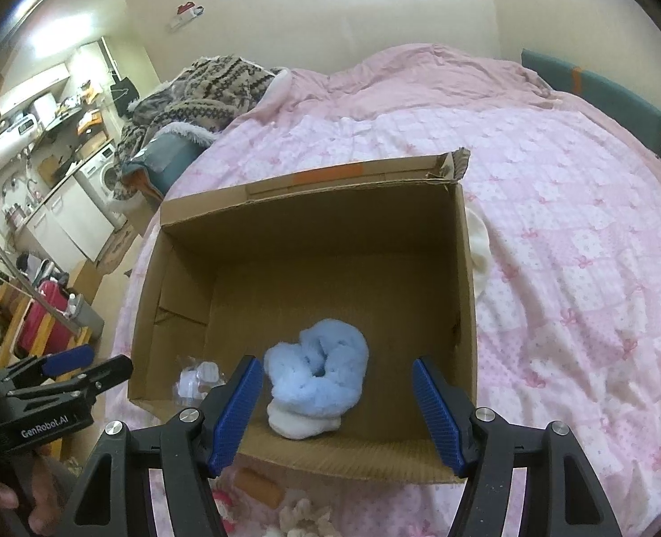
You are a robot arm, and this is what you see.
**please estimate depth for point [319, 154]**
60.3 centimeters

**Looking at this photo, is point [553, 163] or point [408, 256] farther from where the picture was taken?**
Point [553, 163]

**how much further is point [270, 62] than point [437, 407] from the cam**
115.6 centimeters

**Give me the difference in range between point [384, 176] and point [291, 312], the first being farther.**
6.2 centimeters

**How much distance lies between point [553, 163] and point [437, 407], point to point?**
58.2 centimeters

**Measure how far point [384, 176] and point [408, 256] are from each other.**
13.7 centimeters

